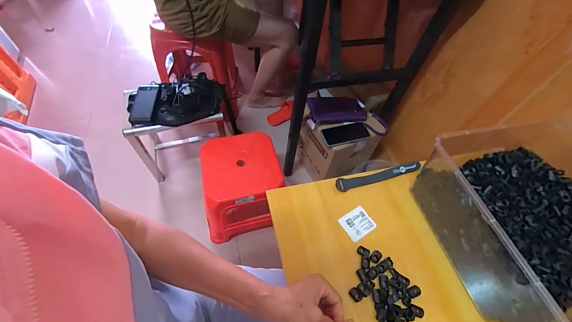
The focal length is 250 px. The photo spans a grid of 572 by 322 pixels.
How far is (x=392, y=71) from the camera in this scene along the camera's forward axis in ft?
2.397

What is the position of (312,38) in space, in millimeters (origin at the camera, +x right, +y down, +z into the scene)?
(129, -591, 1183)

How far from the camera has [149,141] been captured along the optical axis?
0.992 metres

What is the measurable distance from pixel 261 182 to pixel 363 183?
0.355 meters

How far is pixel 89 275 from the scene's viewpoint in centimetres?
19.9

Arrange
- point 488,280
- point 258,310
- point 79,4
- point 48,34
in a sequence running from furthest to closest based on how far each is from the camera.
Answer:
point 79,4 → point 48,34 → point 488,280 → point 258,310

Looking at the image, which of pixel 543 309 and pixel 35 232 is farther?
pixel 543 309

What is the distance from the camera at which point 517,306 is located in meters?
0.331

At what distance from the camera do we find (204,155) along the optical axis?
80.9 centimetres

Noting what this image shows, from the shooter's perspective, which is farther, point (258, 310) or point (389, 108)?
point (389, 108)

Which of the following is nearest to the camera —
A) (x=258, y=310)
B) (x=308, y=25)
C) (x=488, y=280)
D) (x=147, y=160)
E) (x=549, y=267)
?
(x=258, y=310)

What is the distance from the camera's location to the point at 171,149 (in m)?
1.056

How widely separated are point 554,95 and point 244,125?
3.679 feet

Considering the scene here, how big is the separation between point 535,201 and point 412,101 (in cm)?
55.1

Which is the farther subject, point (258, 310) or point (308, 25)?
point (308, 25)

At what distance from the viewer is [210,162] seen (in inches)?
31.27

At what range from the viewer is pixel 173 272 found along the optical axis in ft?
1.065

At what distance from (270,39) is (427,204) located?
842mm

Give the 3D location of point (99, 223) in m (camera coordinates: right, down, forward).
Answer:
(-0.155, 0.052, 0.203)

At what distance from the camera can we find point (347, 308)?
38.1 cm

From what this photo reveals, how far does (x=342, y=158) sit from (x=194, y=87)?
1.929ft

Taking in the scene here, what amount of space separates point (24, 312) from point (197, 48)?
3.262 feet

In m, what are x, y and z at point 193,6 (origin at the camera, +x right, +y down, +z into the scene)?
(-0.303, -0.508, 0.806)
